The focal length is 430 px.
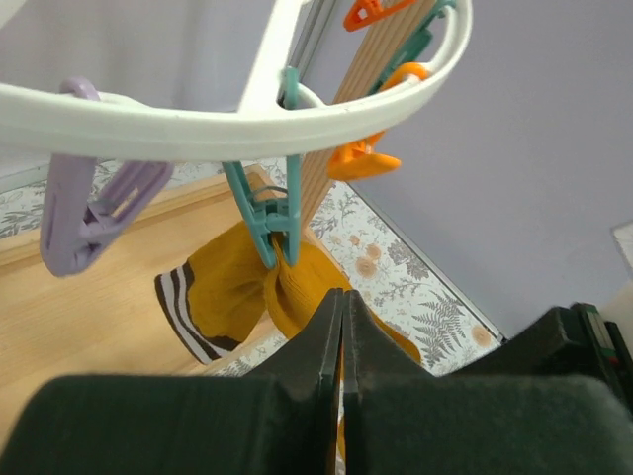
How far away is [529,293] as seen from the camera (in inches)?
29.09

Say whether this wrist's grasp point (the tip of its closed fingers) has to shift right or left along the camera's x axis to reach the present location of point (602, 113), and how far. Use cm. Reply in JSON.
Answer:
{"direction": "right", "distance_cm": 38.7}

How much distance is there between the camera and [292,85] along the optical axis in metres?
0.134

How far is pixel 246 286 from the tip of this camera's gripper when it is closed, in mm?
93

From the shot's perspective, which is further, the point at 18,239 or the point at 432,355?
the point at 432,355

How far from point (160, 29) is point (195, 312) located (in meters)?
0.479

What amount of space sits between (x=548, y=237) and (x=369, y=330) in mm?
688

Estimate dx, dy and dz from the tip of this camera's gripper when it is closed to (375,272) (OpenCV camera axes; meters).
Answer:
(0.091, 0.039, 0.567)

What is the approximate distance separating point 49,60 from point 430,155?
56.9 centimetres

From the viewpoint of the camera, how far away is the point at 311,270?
194 millimetres

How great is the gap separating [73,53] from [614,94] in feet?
2.252

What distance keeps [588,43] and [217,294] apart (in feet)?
1.931

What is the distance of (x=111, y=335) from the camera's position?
1.650 feet

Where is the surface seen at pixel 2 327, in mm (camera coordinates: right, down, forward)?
(-329, 94, 469)

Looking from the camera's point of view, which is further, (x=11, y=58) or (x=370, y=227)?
(x=370, y=227)

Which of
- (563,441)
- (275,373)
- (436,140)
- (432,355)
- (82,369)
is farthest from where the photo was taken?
(436,140)

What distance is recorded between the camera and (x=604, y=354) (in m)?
0.166

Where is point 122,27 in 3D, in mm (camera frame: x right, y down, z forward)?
(-237, -257, 539)

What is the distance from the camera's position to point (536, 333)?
182 millimetres

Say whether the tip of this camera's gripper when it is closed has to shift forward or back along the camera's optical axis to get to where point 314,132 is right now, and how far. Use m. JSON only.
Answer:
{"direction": "back", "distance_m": 0.029}

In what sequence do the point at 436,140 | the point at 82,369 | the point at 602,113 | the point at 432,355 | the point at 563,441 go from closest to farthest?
the point at 563,441, the point at 82,369, the point at 602,113, the point at 432,355, the point at 436,140

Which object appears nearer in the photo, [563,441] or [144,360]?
[563,441]

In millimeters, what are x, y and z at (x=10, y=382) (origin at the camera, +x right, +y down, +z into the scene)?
(-304, 145, 444)

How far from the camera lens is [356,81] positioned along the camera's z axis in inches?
17.73

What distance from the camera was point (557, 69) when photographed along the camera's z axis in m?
0.571

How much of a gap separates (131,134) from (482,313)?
0.785m

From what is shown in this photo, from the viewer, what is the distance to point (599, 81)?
0.545 m
